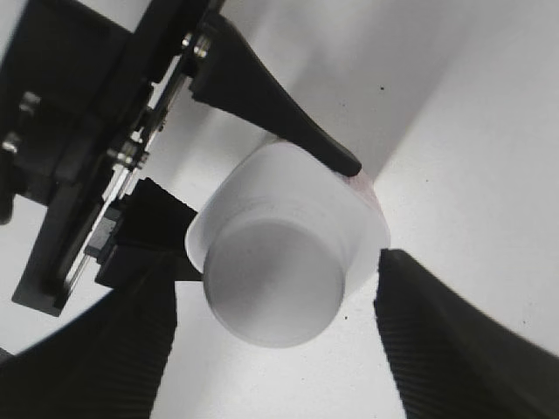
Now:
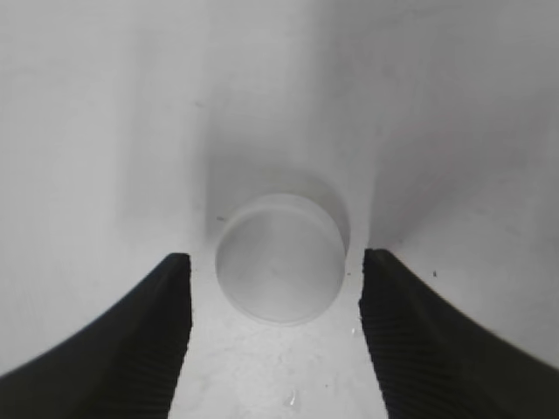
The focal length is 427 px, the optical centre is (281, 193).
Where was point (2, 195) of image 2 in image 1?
[500, 224]
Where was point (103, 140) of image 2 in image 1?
out of view
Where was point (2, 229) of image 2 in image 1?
[485, 241]
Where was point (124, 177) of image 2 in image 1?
out of view
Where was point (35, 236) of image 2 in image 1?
[504, 252]
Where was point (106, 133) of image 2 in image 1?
out of view
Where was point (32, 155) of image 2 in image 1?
[536, 211]
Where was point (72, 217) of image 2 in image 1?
[535, 251]
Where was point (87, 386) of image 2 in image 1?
on the gripper
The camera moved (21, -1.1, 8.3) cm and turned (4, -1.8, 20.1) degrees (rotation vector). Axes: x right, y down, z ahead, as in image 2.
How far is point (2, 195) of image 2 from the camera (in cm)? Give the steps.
Same point in image 1: (500, 224)
Lens distortion: small
With the camera's turn undone = (500, 224) rotated by (-4, 1.8, -20.1) degrees = (520, 173)
Disparity in x = 520 - 2 = 518 px
Pixels from centre = 520 - 281 = 239 px
Depth = (focal length * move right - pixels from centre * move ahead) / disparity = (427 * 21 - 239 * 8.3) / 518 = (8967 - 1983.7) / 518 = 6983.3 / 518 = 13.5 cm
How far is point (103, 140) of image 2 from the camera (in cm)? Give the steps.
Same point in image 1: out of view, so can't triangulate
Depth ≈ 12.8 cm
